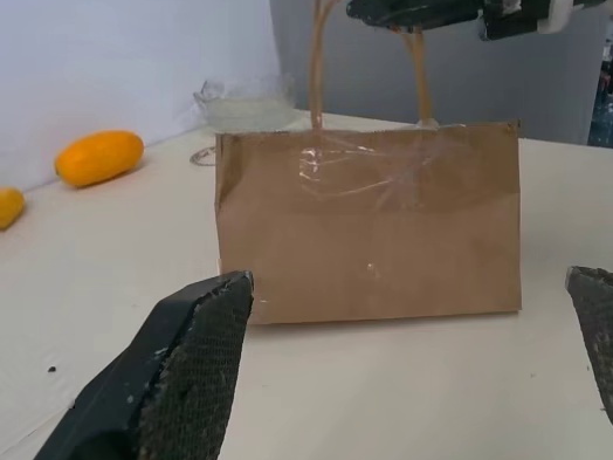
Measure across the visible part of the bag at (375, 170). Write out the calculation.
Actual size ≈ 19.0 cm
Edge pixels: (217, 176), (517, 166)
Size in pixels = √((517 - 217)² + (176 - 166)²) = 300 px
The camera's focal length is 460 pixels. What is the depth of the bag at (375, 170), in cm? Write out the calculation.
Depth = focal length · actual size / size in pixels = 460 · 19.0 / 300 = 29.1 cm
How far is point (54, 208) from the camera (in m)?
0.531
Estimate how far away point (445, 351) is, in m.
0.286
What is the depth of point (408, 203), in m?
0.300
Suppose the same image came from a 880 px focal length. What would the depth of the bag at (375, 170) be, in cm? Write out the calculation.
Depth = focal length · actual size / size in pixels = 880 · 19.0 / 300 = 55.7 cm
